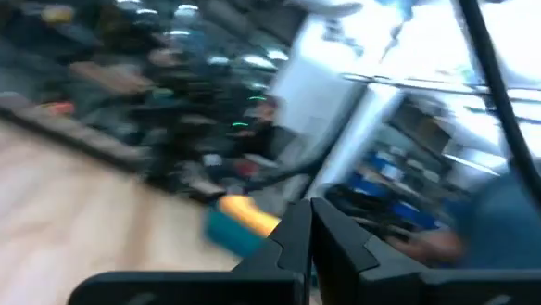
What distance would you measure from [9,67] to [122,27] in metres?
1.227

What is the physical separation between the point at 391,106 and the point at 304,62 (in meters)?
1.210

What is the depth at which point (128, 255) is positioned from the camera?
43.9cm

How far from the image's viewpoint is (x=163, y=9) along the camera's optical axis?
355.9 cm

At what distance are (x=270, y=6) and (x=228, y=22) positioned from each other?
1.879 ft

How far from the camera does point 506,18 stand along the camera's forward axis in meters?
2.324

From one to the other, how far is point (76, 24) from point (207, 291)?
13.739 ft

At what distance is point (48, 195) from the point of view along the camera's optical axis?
0.470m

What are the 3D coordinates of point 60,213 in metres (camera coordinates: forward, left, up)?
(0.445, 0.308, -0.090)

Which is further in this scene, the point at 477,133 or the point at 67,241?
the point at 477,133

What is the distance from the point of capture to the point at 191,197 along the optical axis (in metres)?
0.765

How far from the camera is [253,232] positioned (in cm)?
62.3

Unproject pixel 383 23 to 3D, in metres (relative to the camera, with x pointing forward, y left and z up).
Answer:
(3.335, -1.273, 1.441)

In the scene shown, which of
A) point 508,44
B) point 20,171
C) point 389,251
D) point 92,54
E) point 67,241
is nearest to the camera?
point 389,251

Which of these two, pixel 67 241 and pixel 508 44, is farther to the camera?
pixel 508 44

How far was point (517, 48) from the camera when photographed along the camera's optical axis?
2.380m

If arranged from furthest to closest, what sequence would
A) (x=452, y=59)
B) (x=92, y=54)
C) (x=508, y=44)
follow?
(x=92, y=54) > (x=452, y=59) > (x=508, y=44)

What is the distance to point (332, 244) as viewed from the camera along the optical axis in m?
0.074

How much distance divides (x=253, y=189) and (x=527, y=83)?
2839 millimetres

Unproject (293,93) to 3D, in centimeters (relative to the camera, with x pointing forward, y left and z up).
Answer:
(381.1, -29.0, 74.7)

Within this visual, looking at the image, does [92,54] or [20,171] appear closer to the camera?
[20,171]

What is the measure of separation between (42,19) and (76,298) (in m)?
4.331

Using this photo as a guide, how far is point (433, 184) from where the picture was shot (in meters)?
3.219
